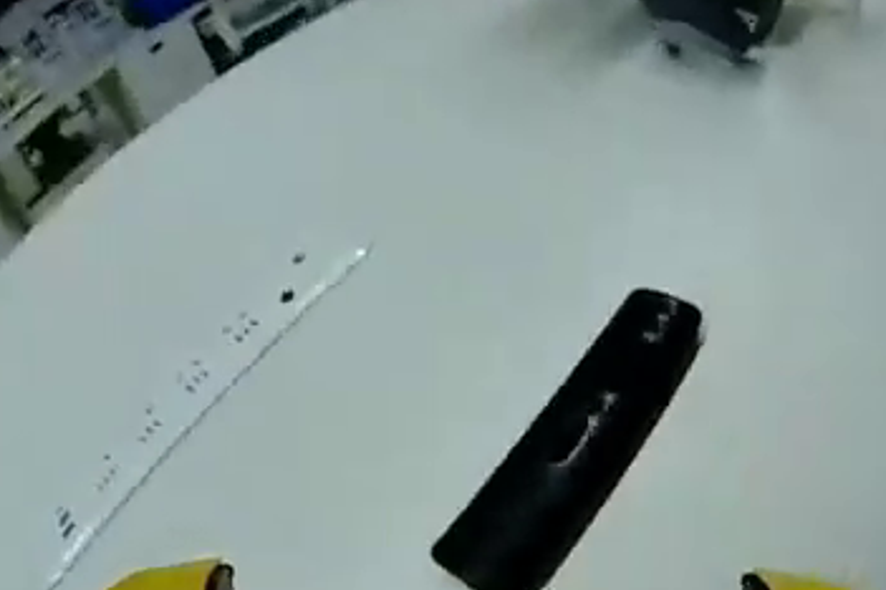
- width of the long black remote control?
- 4.0 cm
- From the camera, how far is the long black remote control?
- 19.1 cm
